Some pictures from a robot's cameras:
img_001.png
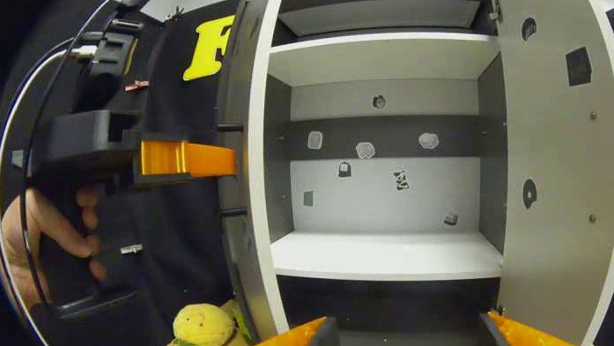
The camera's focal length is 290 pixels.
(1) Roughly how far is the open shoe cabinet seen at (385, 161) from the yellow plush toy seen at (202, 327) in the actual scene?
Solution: 0.704 m
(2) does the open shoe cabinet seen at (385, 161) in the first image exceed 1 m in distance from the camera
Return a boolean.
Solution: False
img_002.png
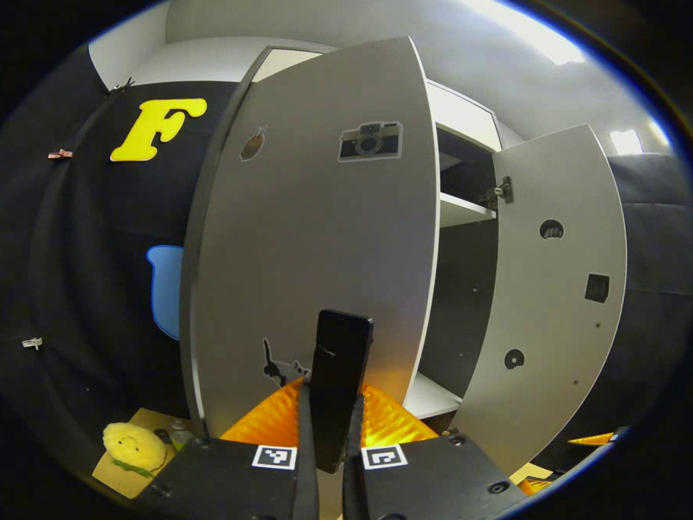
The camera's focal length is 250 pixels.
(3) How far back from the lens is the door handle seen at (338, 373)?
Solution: 0.103 m
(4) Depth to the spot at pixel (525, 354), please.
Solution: 0.303 m
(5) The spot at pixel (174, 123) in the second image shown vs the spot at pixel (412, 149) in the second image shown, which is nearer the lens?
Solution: The spot at pixel (412, 149) in the second image shown
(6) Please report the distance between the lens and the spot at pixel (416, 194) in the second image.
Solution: 0.133 m
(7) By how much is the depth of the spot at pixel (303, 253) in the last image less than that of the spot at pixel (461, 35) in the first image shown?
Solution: 0.229 m
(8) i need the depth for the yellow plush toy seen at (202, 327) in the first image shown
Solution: 0.622 m
